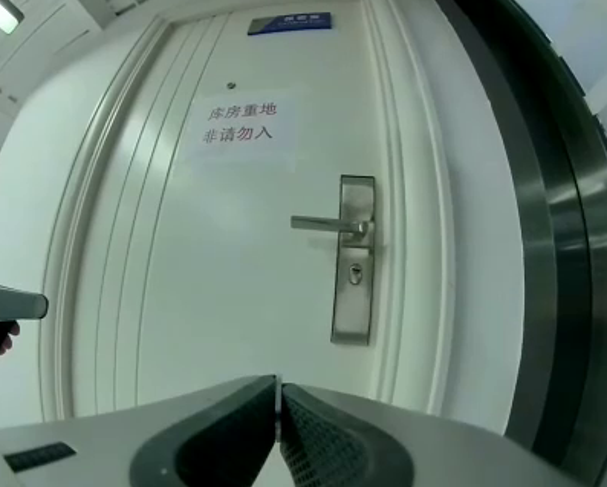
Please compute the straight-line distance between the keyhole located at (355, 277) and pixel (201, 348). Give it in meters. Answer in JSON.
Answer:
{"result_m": 0.34}
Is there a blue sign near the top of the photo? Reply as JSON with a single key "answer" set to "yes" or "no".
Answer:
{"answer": "yes"}
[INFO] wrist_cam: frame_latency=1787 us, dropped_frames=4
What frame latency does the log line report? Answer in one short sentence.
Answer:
The reported frame latency is 1787 us.
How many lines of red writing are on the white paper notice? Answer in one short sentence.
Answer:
There are two lines of red writing on the notice.
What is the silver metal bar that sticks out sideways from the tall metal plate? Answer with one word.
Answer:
Handle
